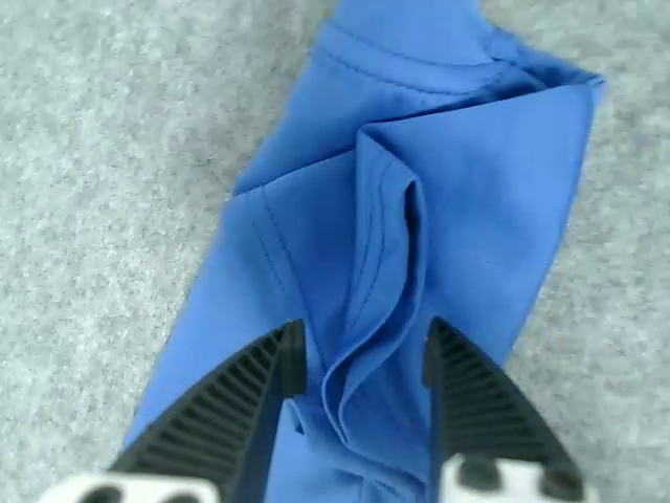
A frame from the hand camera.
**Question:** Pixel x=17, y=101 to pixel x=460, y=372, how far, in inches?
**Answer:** 8.7 in

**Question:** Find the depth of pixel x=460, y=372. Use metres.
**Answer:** 0.104 m

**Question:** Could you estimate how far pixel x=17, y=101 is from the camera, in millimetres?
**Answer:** 211 mm

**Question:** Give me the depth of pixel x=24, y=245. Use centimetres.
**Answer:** 21.5 cm

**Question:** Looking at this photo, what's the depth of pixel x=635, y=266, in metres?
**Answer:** 0.159 m

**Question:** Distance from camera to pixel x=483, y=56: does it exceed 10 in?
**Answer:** No

